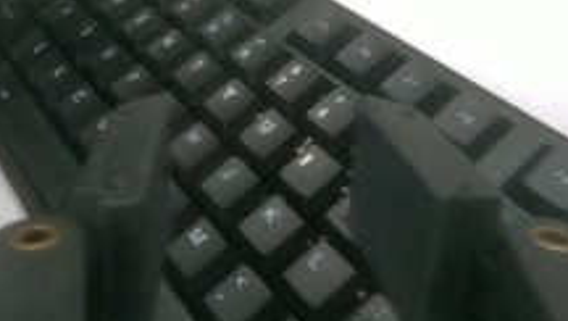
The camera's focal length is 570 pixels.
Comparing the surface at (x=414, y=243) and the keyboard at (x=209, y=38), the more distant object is the keyboard at (x=209, y=38).
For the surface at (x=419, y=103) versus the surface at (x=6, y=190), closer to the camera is the surface at (x=419, y=103).
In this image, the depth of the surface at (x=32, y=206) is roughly 181 millimeters.
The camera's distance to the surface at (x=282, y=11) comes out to 204 millimeters.
